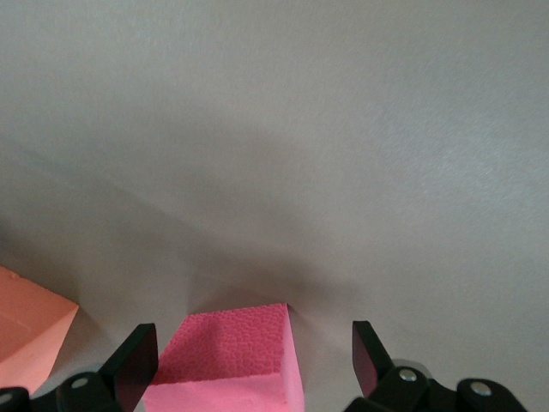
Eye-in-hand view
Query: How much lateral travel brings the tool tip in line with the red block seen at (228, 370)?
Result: Left 0.009 m.
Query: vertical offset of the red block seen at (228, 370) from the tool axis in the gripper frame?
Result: Down 0.004 m.
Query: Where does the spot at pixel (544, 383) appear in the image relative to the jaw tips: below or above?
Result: Below.
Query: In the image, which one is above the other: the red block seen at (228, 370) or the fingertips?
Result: The fingertips.
